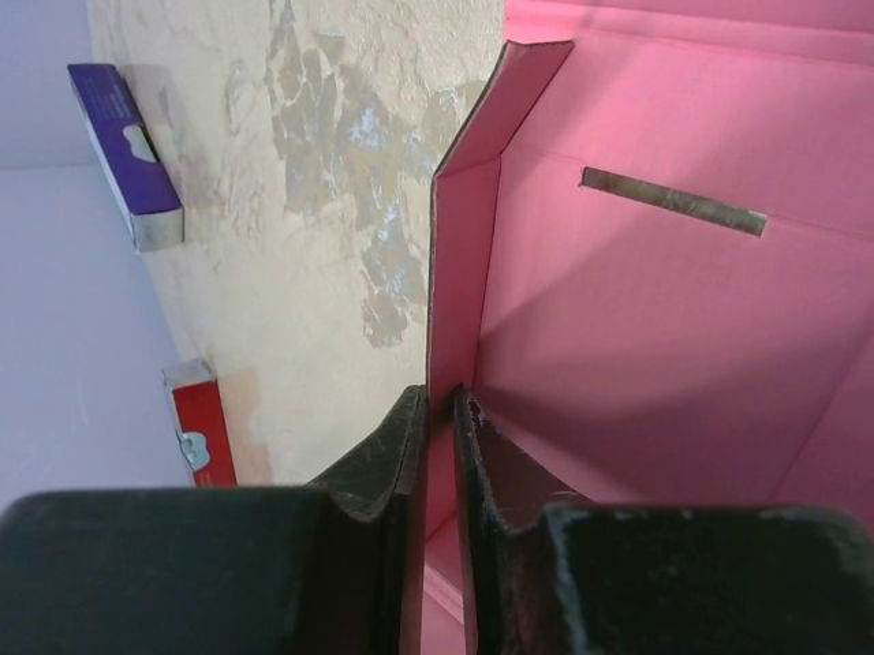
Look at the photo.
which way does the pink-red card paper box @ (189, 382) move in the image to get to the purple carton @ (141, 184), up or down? up
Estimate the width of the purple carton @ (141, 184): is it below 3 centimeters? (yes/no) no
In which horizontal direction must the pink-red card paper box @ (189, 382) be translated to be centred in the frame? right
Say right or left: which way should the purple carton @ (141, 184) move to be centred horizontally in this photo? right
